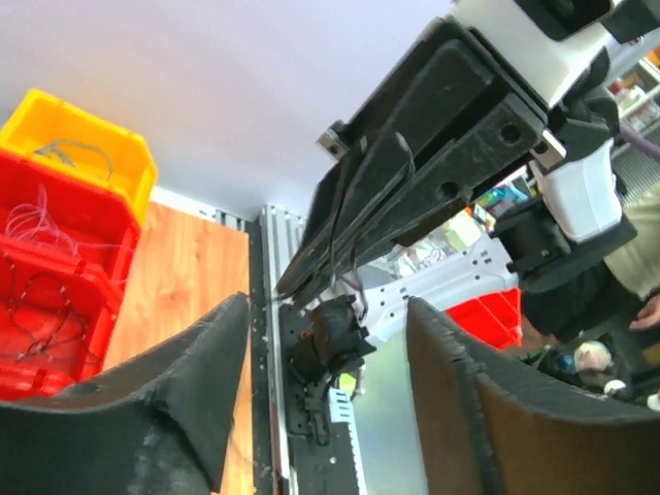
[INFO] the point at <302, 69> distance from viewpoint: 24.7 in
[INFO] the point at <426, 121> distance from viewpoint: 7.1 in
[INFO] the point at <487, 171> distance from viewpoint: 7.2 in
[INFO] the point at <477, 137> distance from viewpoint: 7.0 in
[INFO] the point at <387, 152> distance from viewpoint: 7.3 in
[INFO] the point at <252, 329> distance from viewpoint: 25.5 in
